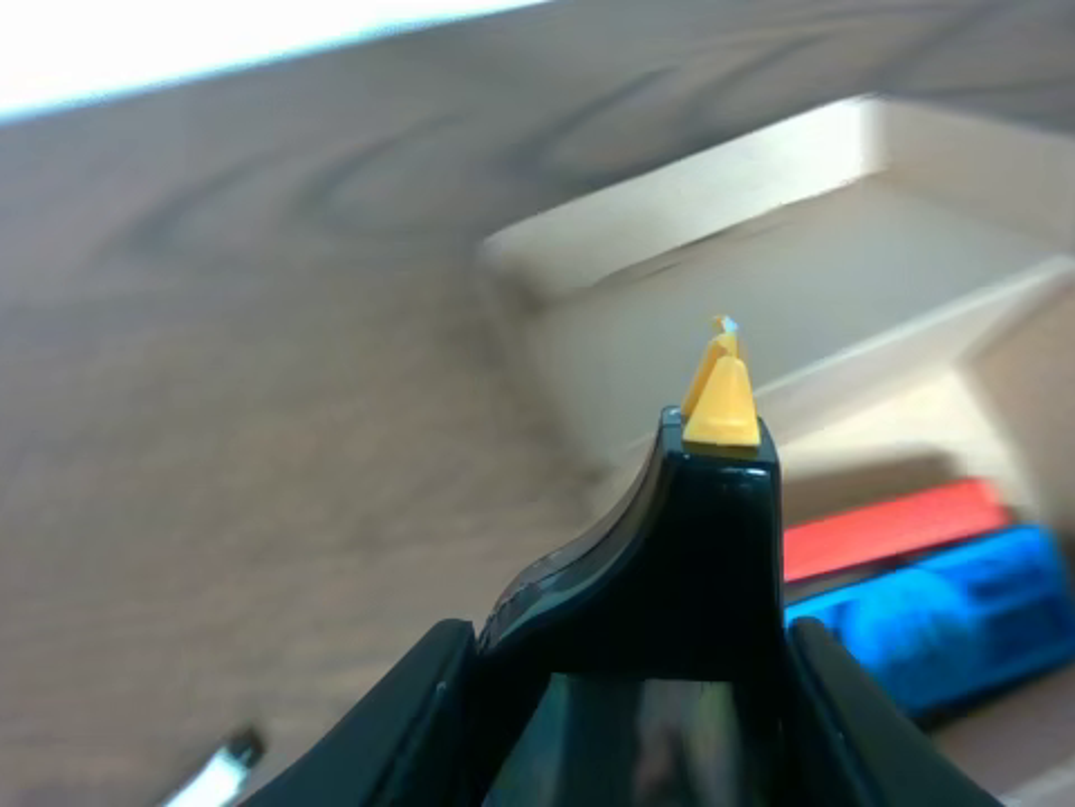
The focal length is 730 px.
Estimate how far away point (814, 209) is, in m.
0.37
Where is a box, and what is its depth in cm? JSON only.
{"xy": [885, 227], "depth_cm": 37.1}
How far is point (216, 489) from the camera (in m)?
0.34
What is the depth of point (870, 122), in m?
0.37
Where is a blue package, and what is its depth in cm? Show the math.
Location: (970, 619)
Endpoints: (916, 563), (963, 698)
Span in pixels = sqrt((963 - 916)^2 + (698 - 563)^2) = 143 px
Physical span ≈ 5.4 cm
Depth = focal length * physical span / span in pixels = 730 * 5.4 / 143 = 27.6 cm
